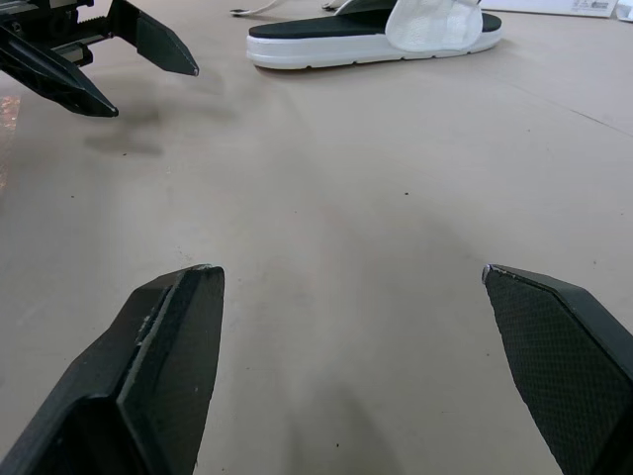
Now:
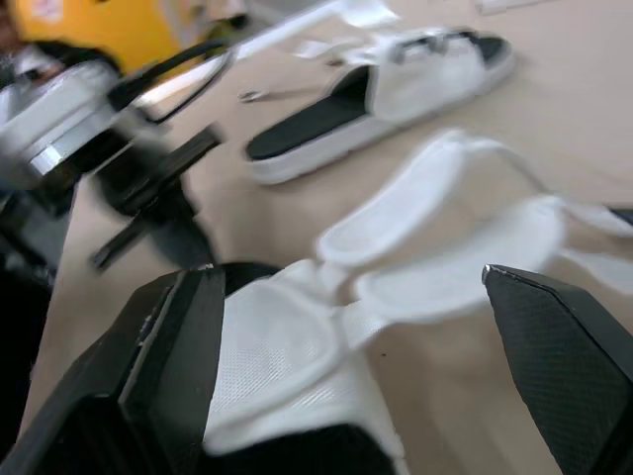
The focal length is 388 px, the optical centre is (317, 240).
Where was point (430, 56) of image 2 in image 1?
out of view
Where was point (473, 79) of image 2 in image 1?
[471, 35]
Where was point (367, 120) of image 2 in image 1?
[377, 36]
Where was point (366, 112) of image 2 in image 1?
[379, 27]
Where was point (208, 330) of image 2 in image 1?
on the gripper
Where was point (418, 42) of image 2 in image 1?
out of view
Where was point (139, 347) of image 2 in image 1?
on the gripper
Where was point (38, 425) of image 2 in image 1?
on the gripper
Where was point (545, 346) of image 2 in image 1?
on the gripper
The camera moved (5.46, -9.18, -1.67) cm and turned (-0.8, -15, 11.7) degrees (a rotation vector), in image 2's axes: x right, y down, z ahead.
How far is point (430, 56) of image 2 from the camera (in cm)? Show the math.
Match in image 1: out of view, so can't triangulate
Estimated depth ~ 29.7 cm
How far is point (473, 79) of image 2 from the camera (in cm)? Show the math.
Match in image 1: (471, 35)
Lens distortion: small
With the camera's turn undone = (471, 35) rotated by (0.8, 15, -11.7) degrees = (551, -44)
Disparity in y = -44 - 79 = -123 px
Pixels from centre = -44 - 240 = -284 px
Depth = (focal length * move down - pixels from centre * move ahead) / disparity = (388 * (-9.18) - (-284) * (-1.67)) / (-123) = (-3561.84 - 474.28) / (-123) = -4036.12 / (-123) = 32.8 cm
